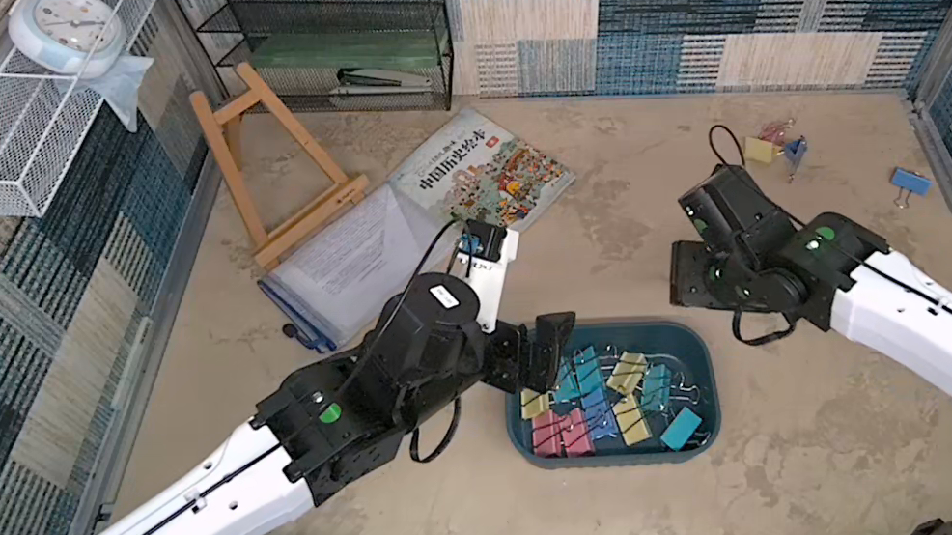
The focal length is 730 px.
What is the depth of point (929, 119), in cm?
125.1
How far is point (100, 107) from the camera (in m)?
0.762
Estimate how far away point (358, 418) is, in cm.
52.3
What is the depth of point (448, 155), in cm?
114.3
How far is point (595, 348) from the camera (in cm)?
92.9
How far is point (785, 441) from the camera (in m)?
0.873
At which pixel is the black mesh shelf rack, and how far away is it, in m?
(372, 37), 1.105 m
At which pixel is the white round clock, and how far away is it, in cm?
(85, 33), 77.2 cm
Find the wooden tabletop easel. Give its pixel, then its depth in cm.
(266, 251), 99.3 cm
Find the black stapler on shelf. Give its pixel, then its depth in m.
(350, 76), 1.124 m
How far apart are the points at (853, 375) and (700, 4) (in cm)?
57.3
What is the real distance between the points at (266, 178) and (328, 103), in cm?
15.9
